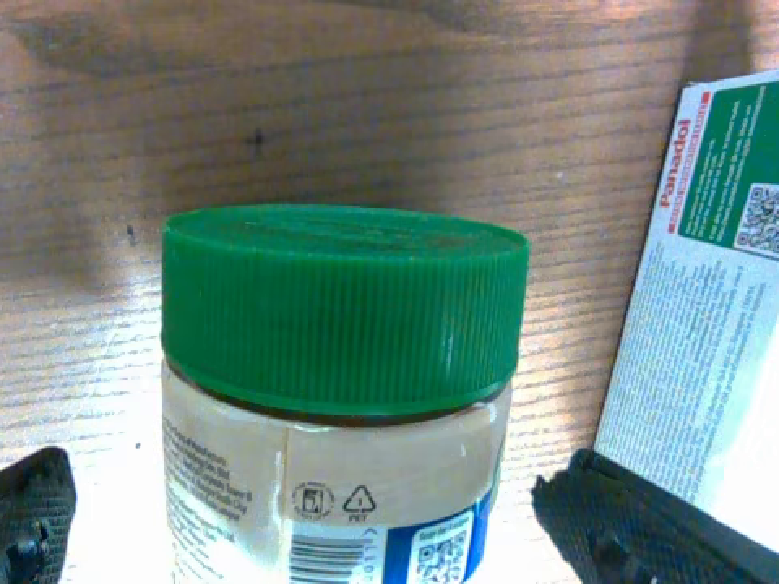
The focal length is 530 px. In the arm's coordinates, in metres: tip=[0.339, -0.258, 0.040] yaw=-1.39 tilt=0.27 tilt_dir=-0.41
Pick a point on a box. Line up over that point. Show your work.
Box: at (714, 422)
Going straight down, the gripper lands at: (307, 479)
Offset right in the picture ≈ 0.090 m
Offset up in the picture ≈ 0.002 m
Picture right, in the arm's axes = (cos(yaw), sin(yaw)) = (cos(-1.39), sin(-1.39)) = (0.180, -0.984)
Picture up, in the arm's axes = (-sin(yaw), cos(yaw)) = (0.984, 0.180)
Move = offset right * picture right + offset up * picture up = 0.090 * (0.180, -0.984) + 0.002 * (0.984, 0.180) = (0.018, -0.088) m
New position = tip + move = (0.339, -0.258) + (0.018, -0.088) = (0.357, -0.346) m
Length of the move = sqrt(0.018^2 + (-0.088)^2) = 0.090 m
Lined up already (within 0.02 m)? 0.090 >= 0.02, so no
